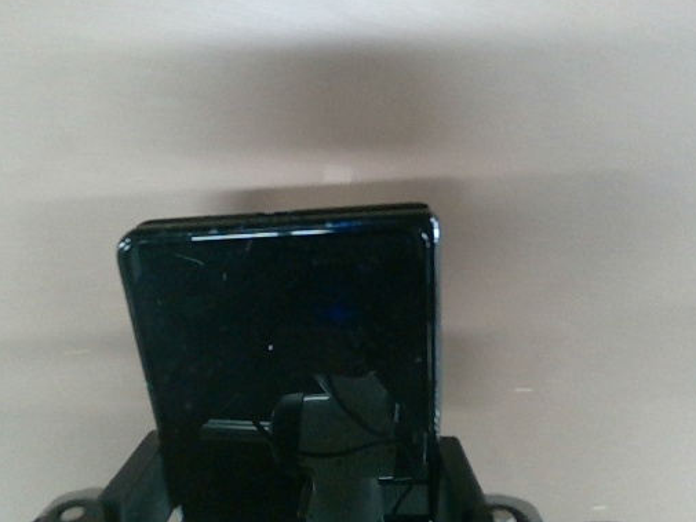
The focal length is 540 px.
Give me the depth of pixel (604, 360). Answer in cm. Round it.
Around 19 cm.
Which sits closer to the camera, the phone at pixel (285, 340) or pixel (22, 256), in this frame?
The phone at pixel (285, 340).
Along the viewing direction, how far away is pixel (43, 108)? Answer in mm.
Around 160 mm.
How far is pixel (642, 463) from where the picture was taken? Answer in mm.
Around 211 mm.
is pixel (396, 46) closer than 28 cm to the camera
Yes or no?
Yes.
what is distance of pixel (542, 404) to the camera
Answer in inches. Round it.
Around 8 in.
